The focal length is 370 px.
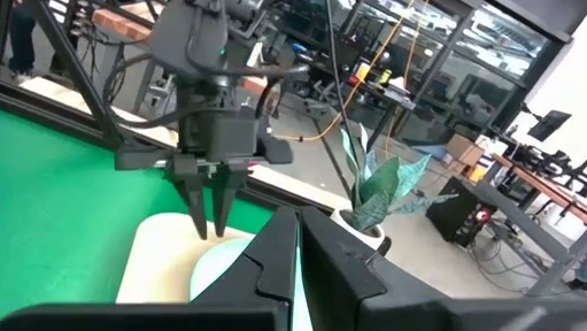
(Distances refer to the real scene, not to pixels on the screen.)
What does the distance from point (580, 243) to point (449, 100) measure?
2307 mm

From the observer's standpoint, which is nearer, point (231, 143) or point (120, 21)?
point (231, 143)

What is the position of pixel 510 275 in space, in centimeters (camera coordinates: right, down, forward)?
(168.0, 85.1, 297.6)

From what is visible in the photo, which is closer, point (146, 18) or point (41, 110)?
point (41, 110)

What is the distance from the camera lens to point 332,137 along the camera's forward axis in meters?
3.856

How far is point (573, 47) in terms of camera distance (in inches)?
159.42

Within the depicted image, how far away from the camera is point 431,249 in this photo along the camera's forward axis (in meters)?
2.798

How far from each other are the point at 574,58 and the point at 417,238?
2.814m

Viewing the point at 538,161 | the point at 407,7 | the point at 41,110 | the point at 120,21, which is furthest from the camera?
the point at 407,7

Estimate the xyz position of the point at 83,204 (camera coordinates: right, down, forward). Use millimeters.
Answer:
(-278, 51, 475)

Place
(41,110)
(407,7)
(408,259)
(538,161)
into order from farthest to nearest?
1. (407,7)
2. (538,161)
3. (408,259)
4. (41,110)

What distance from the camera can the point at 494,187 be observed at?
10.653 feet

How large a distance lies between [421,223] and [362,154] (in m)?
2.733

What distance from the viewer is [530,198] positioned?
3.264 metres

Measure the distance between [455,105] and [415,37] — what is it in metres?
0.948

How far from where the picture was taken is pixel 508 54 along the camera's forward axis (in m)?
4.209

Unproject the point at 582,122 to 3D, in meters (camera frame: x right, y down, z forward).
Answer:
(2.614, -0.390, 3.505)

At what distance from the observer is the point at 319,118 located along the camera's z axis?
414.0 cm

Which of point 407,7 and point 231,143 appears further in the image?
point 407,7

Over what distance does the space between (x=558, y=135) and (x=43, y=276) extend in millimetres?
4295

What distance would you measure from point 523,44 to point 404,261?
10.229 ft

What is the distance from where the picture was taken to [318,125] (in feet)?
13.119

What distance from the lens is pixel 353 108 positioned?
12.732 feet
